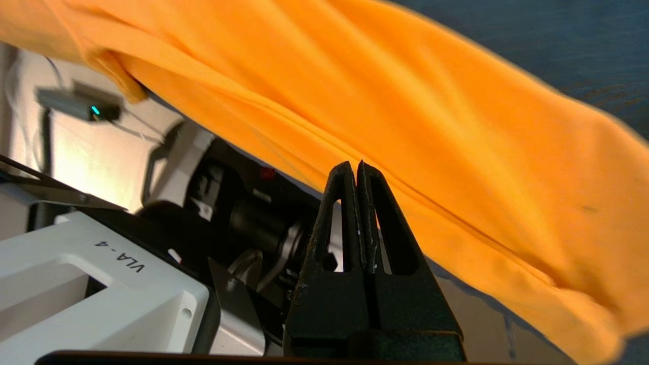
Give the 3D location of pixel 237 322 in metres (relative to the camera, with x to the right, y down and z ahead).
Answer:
(-0.088, 0.137, 0.319)

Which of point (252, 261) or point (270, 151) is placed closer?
point (270, 151)

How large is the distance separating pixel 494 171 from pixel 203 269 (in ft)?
1.037

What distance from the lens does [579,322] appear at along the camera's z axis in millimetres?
178

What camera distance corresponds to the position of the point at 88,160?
1203mm

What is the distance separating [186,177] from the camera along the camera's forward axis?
70.6 centimetres

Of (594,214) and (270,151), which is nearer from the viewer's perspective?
(594,214)

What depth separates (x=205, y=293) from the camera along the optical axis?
1.133ft

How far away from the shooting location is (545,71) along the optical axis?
0.561ft

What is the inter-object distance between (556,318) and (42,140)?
1628mm

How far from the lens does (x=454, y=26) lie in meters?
0.178

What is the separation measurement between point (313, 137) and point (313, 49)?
2.04 inches

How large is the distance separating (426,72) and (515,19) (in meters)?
0.050

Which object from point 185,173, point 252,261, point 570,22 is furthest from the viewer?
point 185,173

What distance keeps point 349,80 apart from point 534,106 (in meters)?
0.099

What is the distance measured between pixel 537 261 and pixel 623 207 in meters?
0.051

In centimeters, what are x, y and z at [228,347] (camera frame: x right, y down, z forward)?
(-9.6, 16.1, 31.8)

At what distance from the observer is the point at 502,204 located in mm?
185

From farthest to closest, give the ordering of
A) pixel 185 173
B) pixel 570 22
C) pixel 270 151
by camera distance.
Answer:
pixel 185 173 > pixel 270 151 > pixel 570 22

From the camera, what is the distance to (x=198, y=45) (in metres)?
0.212

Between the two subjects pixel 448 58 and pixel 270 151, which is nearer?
pixel 448 58

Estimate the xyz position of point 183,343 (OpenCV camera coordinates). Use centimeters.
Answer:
(-15.2, 17.1, 34.4)

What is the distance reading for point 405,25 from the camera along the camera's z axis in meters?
0.175
